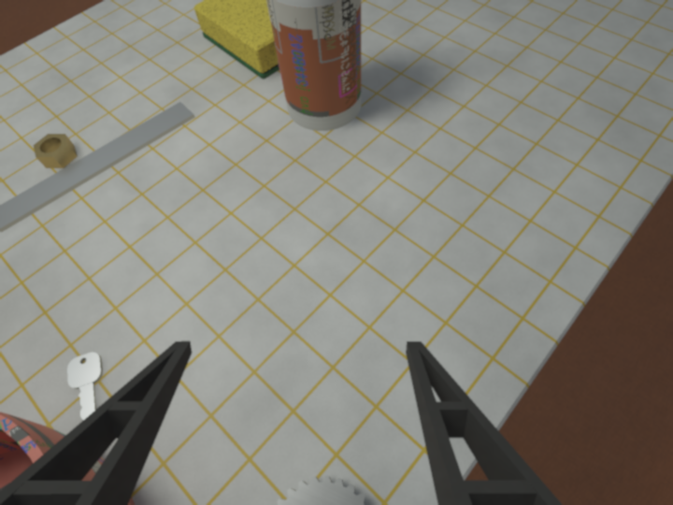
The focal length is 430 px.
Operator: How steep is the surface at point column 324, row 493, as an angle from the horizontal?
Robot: About 0 deg.
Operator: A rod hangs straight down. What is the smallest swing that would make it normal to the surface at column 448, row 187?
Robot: About 0 deg.
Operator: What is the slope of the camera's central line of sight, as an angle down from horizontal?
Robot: About 60 deg.
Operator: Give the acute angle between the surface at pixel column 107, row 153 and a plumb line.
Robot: About 90 deg.
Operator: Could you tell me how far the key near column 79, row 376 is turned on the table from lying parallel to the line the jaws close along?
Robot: About 70 deg.
